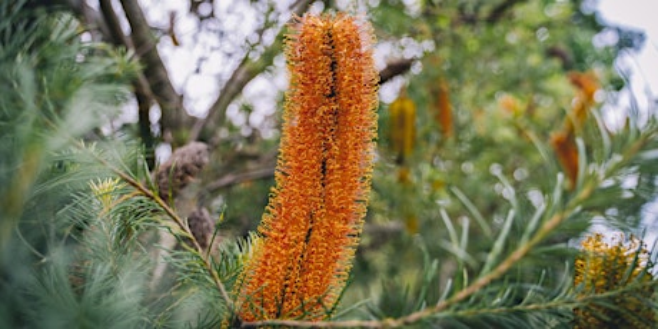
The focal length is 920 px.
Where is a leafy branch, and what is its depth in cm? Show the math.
Location: (172, 216)
Edges: (82, 143), (232, 308)
Apparent size = √((232 − 82)² + (308 − 143)²) = 223 px
Real size ≈ 12.4 cm
Depth = focal length × real size / apparent size = 920 × 12.4 / 223 = 51.2 cm
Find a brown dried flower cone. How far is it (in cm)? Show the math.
Location: (180, 169)
Edges: (159, 192), (203, 143)
Apparent size = √((203 − 159)² + (192 − 143)²) = 66 px
Real size ≈ 5.1 cm
Depth = focal length × real size / apparent size = 920 × 5.1 / 66 = 71.1 cm
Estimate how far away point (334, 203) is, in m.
0.533
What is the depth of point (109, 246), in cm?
53.6
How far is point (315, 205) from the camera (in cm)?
53.3
